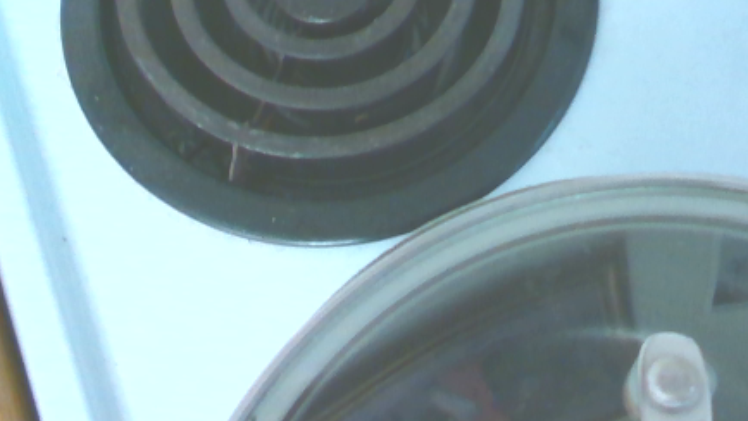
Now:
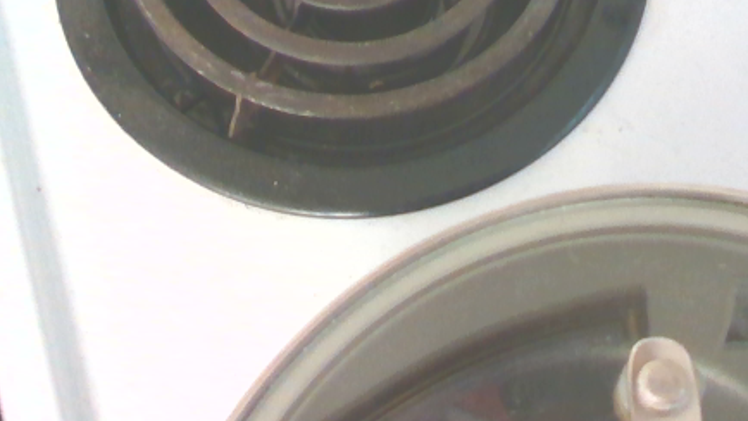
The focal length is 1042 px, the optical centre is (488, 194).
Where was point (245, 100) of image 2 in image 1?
[241, 148]
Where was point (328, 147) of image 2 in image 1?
[318, 183]
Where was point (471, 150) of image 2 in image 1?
[446, 176]
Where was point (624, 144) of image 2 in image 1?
[585, 159]
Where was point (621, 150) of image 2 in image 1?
[582, 166]
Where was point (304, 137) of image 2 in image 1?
[296, 175]
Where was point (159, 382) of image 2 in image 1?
[183, 403]
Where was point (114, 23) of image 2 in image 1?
[120, 85]
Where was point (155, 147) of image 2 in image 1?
[165, 194]
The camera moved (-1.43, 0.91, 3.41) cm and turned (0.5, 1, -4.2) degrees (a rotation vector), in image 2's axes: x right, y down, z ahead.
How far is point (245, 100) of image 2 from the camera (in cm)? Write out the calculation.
Same point in image 1: (241, 148)
Lens distortion: small
Corrected for the turn = (241, 148) rotated by (-0.5, -1, 4.2) degrees = (226, 138)
Shift in y = 138 − 100 = 38 px
Pixels from centre = 138 − 194 = -56 px
Depth = (focal length × move down − pixels from centre × move ahead) / shift = (1042 × 0.91 − (-56) × 3.41) / 38 = (948.22 − (-190.96)) / 38 = 1139.18 / 38 = 30.0 cm
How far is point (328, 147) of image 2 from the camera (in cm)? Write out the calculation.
Same point in image 1: (318, 183)
Lens distortion: small
Corrected for the turn = (318, 183) rotated by (-0.5, -1, 4.2) degrees = (300, 179)
Shift in y = 179 − 147 = 32 px
Pixels from centre = 179 − 194 = -15 px
Depth = (focal length × move down − pixels from centre × move ahead) / shift = (1042 × 0.91 − (-15) × 3.41) / 32 = (948.22 − (-51.15)) / 32 = 999.37 / 32 = 31.2 cm
